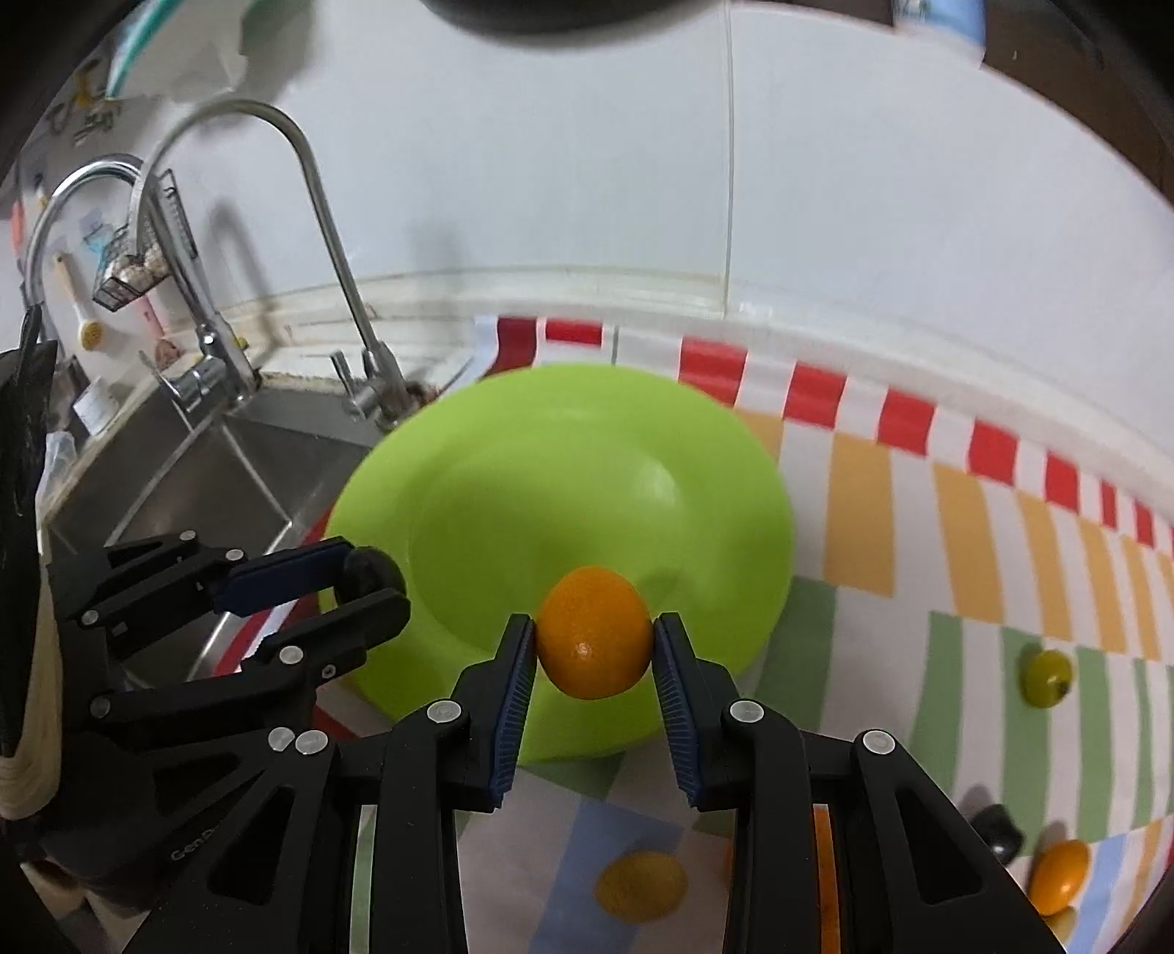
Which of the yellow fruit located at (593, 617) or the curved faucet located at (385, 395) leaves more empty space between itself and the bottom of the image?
the curved faucet
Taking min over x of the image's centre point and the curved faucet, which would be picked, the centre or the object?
the object
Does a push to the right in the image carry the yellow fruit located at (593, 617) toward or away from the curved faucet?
away from
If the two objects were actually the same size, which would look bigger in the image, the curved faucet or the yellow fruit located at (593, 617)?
the yellow fruit
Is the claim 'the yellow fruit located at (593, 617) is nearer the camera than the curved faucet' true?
yes
